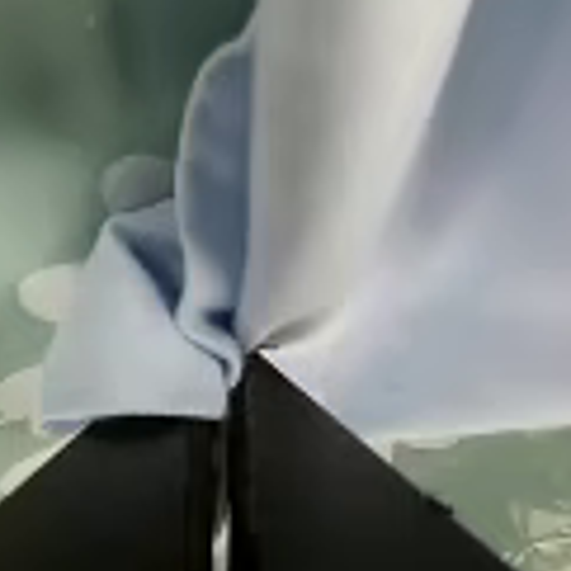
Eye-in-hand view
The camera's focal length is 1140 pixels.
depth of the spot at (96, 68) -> ~12.9 cm
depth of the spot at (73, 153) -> ~13.6 cm
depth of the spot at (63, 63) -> ~12.7 cm
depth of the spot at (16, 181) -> ~13.6 cm
